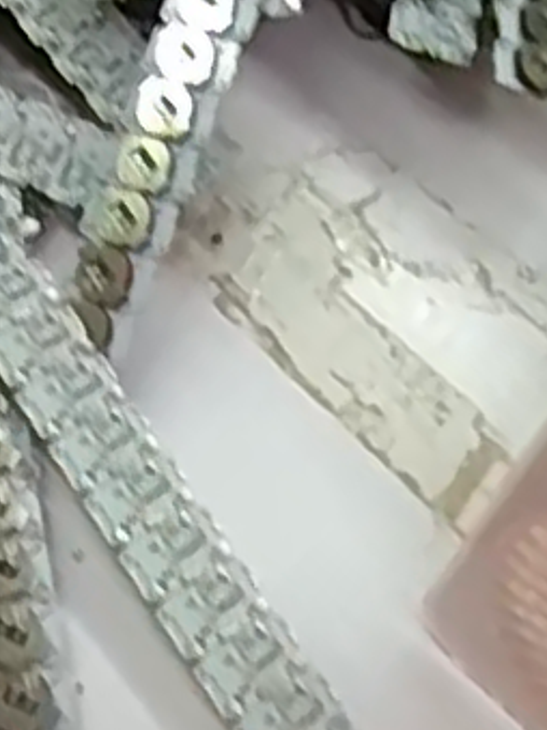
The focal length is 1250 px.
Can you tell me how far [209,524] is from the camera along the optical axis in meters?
0.353

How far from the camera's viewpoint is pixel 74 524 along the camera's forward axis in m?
0.358

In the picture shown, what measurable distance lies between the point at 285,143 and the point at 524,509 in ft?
0.646

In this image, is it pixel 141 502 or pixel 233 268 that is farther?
pixel 233 268

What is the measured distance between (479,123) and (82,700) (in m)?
0.248

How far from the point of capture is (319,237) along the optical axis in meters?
0.425

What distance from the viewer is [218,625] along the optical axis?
0.338m

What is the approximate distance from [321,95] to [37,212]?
11.6cm

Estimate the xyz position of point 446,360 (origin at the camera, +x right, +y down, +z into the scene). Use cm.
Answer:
(5.5, -0.2, 40.8)

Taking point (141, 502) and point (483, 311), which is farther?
point (483, 311)

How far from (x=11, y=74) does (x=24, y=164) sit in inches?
2.12

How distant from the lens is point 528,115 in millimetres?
456

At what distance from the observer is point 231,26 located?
38.3 centimetres

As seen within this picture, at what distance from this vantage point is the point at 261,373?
0.388 m

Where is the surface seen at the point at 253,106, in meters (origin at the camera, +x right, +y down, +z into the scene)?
(-0.007, -0.091, 0.441)

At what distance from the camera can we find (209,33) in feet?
1.249

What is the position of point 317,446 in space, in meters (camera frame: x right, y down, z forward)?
(0.013, 0.025, 0.381)

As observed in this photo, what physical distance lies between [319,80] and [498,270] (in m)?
0.096

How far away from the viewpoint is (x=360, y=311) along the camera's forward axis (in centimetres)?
41.3

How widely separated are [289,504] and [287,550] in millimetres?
14
